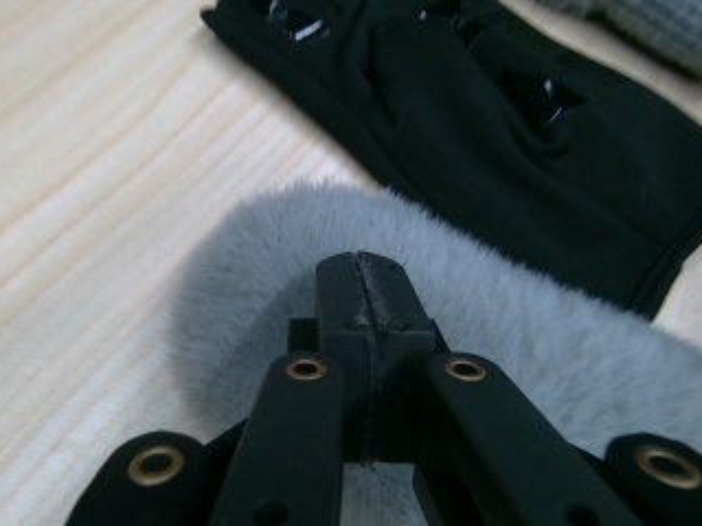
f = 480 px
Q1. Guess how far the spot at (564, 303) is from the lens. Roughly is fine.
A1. The depth is 12 centimeters.

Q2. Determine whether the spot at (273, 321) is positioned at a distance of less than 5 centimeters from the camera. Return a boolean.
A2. False

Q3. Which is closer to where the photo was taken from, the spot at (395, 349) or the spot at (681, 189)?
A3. The spot at (395, 349) sits closer.

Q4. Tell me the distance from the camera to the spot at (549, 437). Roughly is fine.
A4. About 6 centimeters from the camera.

